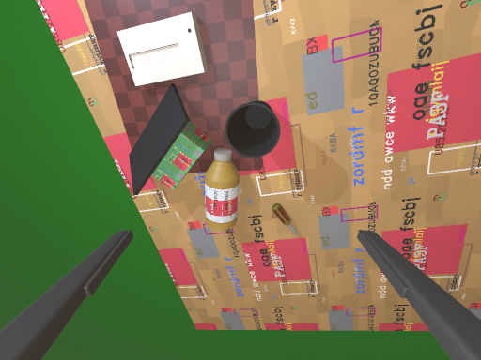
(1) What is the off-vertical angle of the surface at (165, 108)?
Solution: ~39 deg.
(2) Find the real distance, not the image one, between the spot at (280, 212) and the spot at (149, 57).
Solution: ~34.9 cm.
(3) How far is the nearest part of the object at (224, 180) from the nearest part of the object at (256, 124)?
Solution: ~4.2 cm.
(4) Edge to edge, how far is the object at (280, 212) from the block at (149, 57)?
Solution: ~26.8 cm.
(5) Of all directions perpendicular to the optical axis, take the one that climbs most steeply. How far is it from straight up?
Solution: ~63 deg.
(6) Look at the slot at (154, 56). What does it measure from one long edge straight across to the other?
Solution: ~2.0 cm.
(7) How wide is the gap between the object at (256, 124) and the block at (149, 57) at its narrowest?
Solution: ~8.0 cm.
